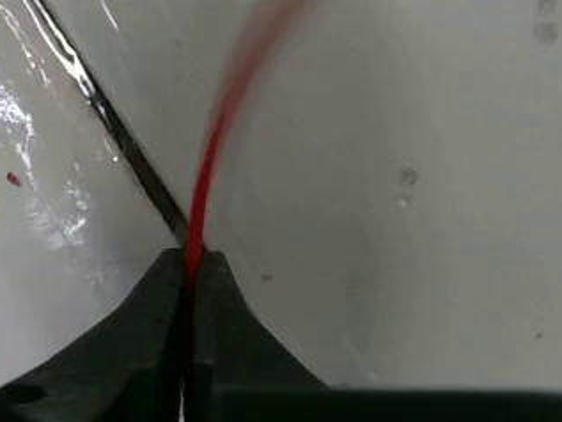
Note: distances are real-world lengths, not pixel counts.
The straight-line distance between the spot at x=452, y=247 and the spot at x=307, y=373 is 8 centimeters.
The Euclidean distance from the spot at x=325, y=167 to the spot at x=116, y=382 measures 8 centimeters.
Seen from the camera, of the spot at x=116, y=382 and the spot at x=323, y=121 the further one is the spot at x=323, y=121.
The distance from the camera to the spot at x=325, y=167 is 15 centimeters.
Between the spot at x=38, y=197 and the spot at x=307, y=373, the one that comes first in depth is the spot at x=307, y=373.
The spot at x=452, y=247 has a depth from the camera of 15 centimeters.
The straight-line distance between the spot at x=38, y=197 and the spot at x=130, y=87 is 3 centimeters.
